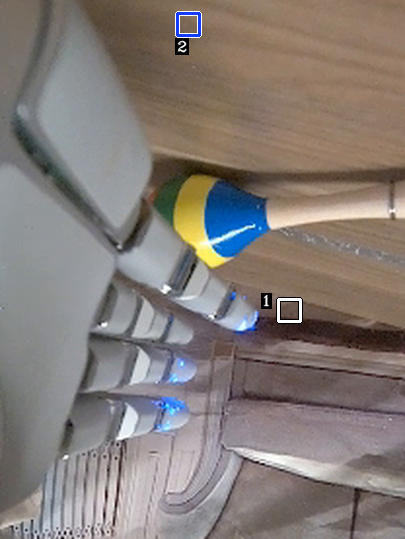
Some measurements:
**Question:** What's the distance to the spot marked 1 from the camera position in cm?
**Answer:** about 59.8 centimeters

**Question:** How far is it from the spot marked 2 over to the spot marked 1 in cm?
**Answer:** about 44.4 centimeters

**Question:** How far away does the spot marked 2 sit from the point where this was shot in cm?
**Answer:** about 19.2 centimeters

